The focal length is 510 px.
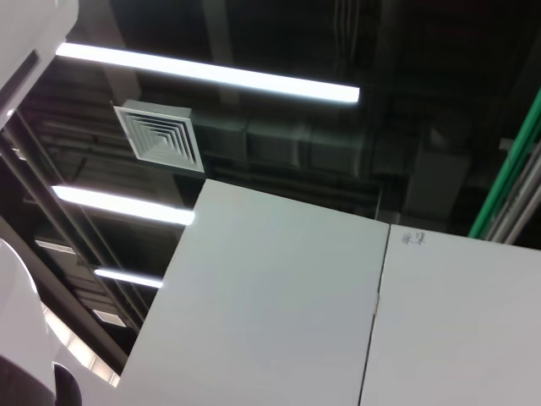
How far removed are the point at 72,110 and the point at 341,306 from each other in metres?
3.114

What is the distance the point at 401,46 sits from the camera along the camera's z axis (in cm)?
244.5

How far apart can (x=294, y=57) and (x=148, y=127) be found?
2.944 ft

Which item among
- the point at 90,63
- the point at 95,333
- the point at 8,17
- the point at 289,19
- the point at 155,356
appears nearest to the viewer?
the point at 8,17

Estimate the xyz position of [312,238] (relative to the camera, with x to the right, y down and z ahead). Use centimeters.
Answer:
(6.9, 6.5, 96.7)

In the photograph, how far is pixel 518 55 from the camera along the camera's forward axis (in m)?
2.317

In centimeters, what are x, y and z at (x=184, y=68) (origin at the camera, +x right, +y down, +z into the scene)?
(-46.8, -69.5, 263.4)

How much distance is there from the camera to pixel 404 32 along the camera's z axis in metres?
2.397

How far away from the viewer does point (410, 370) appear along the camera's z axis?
0.838m

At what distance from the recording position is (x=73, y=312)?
573.4 centimetres

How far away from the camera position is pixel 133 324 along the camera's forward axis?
5787 mm

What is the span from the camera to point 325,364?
84.4 centimetres

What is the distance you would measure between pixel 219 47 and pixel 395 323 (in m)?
2.215

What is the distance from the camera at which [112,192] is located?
4169 mm

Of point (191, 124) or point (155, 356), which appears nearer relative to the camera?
point (155, 356)

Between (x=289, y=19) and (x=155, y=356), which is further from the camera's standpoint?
(x=289, y=19)

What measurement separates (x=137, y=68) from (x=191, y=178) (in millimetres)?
1125

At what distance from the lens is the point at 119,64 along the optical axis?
107.53 inches

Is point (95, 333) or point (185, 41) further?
point (95, 333)

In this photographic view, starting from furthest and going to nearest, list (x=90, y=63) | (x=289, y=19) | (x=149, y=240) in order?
(x=149, y=240) > (x=90, y=63) > (x=289, y=19)

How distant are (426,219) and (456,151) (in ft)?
1.806

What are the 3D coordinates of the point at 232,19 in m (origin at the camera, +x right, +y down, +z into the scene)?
(-0.220, -0.942, 2.628)

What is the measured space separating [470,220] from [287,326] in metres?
2.344
